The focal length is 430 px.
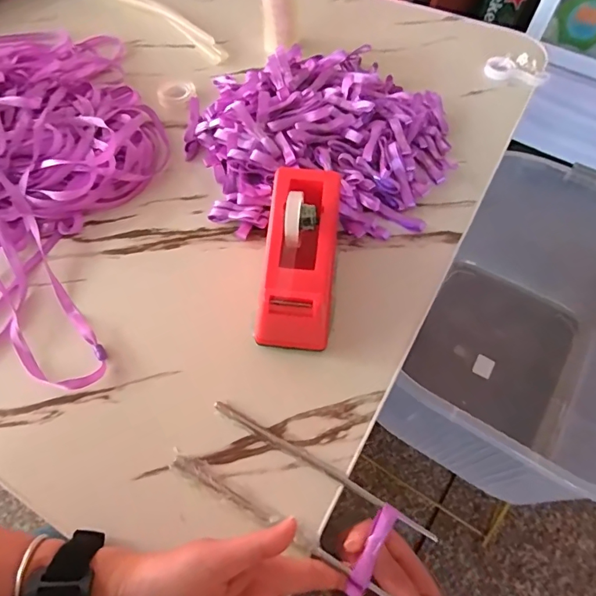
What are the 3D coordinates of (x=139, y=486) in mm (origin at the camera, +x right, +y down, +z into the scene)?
(-115, 137, 310)

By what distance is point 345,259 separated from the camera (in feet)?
1.39

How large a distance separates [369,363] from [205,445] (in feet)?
0.49

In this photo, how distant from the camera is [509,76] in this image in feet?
1.89

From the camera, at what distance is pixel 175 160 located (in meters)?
0.48

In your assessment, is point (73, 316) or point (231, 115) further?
point (231, 115)

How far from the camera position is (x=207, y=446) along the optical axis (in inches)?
12.85

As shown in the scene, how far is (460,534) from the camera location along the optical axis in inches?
38.27

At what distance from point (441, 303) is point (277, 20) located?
0.62 m

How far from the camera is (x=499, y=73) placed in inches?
22.73

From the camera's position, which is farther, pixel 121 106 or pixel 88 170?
pixel 121 106

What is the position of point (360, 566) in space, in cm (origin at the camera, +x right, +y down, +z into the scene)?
(4.1, 17.6, 28.5)

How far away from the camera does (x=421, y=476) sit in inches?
40.15

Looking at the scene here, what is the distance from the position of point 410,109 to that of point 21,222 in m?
0.43

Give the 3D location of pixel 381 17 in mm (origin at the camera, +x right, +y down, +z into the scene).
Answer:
(127, -427, 669)

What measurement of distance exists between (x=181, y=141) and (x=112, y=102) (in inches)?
4.00

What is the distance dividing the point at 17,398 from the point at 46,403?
0.02 m

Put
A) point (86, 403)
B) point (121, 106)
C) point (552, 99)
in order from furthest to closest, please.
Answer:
1. point (552, 99)
2. point (121, 106)
3. point (86, 403)

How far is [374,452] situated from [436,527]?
0.20 meters

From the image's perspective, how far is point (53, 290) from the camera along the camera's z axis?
397mm

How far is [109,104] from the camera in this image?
1.653ft

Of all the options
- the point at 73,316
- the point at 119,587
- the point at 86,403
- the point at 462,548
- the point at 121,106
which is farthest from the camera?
the point at 462,548
